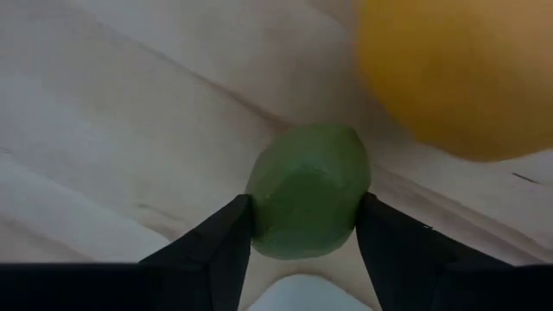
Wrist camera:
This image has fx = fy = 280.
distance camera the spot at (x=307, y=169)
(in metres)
0.090 m
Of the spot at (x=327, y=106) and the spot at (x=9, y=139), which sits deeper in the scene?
The spot at (x=9, y=139)
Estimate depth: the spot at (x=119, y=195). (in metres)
0.163 m
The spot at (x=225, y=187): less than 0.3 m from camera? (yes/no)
Yes
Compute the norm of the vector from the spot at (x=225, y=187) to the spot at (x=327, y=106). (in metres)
0.068 m
